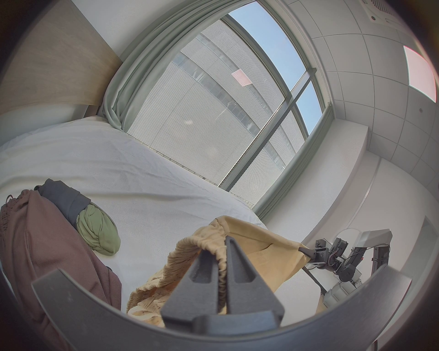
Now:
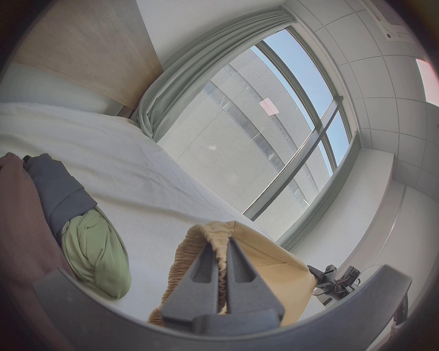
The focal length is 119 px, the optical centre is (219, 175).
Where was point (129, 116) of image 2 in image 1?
[97, 113]
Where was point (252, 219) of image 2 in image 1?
[228, 189]
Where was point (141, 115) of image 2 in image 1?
[107, 110]
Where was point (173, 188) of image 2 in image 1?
[145, 173]
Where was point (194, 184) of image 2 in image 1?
[167, 165]
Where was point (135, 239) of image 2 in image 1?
[120, 217]
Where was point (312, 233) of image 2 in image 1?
[288, 197]
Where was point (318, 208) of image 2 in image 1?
[291, 174]
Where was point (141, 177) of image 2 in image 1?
[117, 171]
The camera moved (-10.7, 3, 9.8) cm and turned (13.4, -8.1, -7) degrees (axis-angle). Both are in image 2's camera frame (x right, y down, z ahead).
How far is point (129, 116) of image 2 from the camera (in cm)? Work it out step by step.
In image 1: (97, 113)
Lens distortion: too large to triangulate
Estimated depth: about 74.0 cm
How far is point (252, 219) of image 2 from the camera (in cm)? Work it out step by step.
In image 1: (228, 189)
Lens distortion: small
Corrected for the turn = (228, 189) rotated by (-13.4, 8.1, 7) degrees = (243, 221)
Shift in x = 243 - 252 = -9 px, too small to triangulate
Estimated depth: about 134.4 cm
